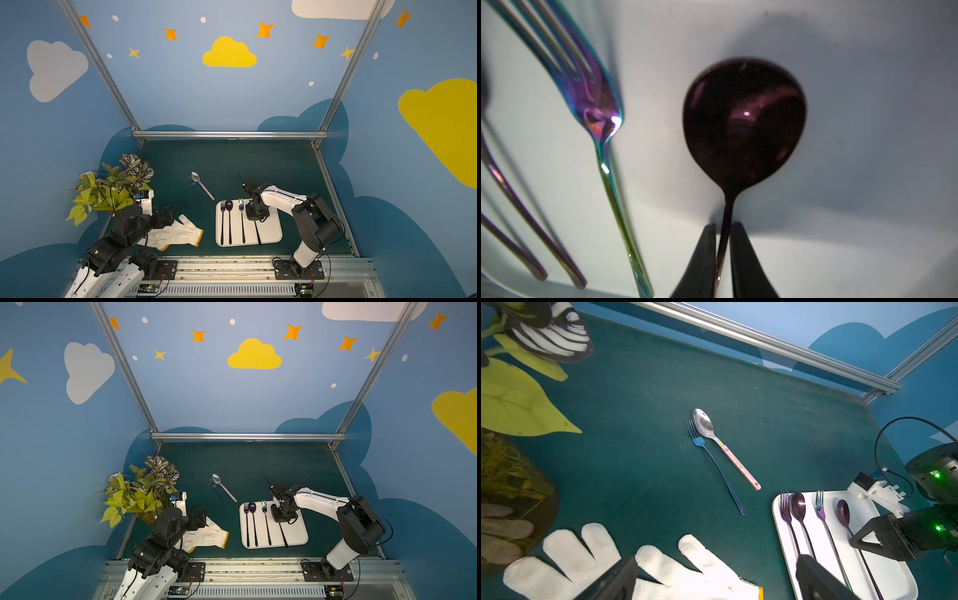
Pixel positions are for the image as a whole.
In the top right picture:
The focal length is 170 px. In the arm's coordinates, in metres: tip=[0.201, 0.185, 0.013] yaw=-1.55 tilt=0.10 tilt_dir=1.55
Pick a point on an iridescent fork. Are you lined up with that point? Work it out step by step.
Iridescent fork: at (595, 103)
Going straight down, the gripper lands at: (727, 237)
Gap right in the image: about -0.057 m
Gap up in the image: about 0.070 m
Image right, in the arm's axes = (cos(yaw), sin(yaw)) = (cos(-1.55), sin(-1.55)) = (0.021, -1.000)
Image up, in the arm's axes = (-sin(yaw), cos(yaw)) = (1.000, 0.021)
Move = gap right * image right + gap up * image up = -0.057 * (0.021, -1.000) + 0.070 * (1.000, 0.021) = (0.069, 0.058) m
Target = tip + move = (0.201, 0.185) + (0.069, 0.058) = (0.270, 0.243) m
Length of the move = sqrt(0.069^2 + 0.058^2) = 0.090 m
Lined up (within 0.02 m)? 0.090 >= 0.02, so no
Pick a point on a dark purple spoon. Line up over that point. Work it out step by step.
Dark purple spoon: at (744, 123)
Going straight down, the gripper lands at: (727, 237)
Gap right in the image: about 0.004 m
Gap up in the image: about 0.065 m
Image right, in the arm's axes = (cos(yaw), sin(yaw)) = (cos(-1.55), sin(-1.55)) = (0.021, -1.000)
Image up, in the arm's axes = (-sin(yaw), cos(yaw)) = (1.000, 0.021)
Move = gap right * image right + gap up * image up = 0.004 * (0.021, -1.000) + 0.065 * (1.000, 0.021) = (0.065, -0.003) m
Target = tip + move = (0.201, 0.185) + (0.065, -0.003) = (0.266, 0.182) m
Length of the move = sqrt(0.065^2 + (-0.003)^2) = 0.065 m
Already lined up (within 0.02 m)? 0.065 >= 0.02, so no
